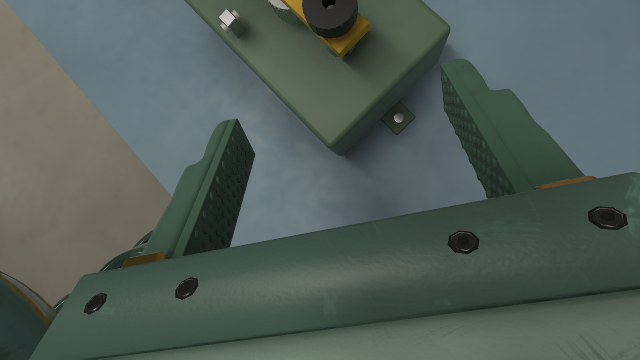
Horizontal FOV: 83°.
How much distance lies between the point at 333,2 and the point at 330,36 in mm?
21

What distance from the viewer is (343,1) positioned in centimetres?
22.1

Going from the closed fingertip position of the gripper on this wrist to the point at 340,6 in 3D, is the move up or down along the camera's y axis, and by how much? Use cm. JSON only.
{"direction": "up", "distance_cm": 7.9}

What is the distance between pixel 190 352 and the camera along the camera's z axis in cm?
5.8

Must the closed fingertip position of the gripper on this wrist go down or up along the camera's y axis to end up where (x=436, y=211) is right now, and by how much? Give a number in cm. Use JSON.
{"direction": "down", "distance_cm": 3.3}

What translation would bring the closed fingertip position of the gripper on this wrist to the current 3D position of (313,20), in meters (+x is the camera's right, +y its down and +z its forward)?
(-0.012, -0.071, 0.074)

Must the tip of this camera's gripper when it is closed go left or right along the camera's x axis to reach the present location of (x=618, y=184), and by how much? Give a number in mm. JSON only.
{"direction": "right", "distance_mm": 40}

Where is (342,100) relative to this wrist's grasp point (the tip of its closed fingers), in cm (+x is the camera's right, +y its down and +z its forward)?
(1.0, -3.4, 13.0)

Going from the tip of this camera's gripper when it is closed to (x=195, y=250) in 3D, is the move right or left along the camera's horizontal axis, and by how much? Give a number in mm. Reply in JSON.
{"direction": "left", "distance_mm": 43}

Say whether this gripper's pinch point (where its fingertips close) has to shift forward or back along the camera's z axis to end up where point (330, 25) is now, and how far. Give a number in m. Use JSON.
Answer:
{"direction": "forward", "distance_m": 0.072}

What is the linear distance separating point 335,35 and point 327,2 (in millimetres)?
21

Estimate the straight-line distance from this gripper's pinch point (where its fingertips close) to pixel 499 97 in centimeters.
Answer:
6.3

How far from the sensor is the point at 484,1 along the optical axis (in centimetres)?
33.1

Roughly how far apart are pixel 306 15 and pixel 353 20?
0.098ft

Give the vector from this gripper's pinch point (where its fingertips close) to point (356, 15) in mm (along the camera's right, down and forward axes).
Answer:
(15, -77, 80)

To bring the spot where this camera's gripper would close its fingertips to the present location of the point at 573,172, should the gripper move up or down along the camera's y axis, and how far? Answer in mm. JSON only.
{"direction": "down", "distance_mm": 26}

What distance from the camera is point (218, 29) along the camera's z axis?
302mm

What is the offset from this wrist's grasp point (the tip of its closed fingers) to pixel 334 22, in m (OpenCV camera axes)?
(0.001, -0.069, 0.072)

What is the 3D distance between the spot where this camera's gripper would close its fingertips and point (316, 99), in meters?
0.139

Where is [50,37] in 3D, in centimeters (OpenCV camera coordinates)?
(-31.0, -16.4, 41.5)
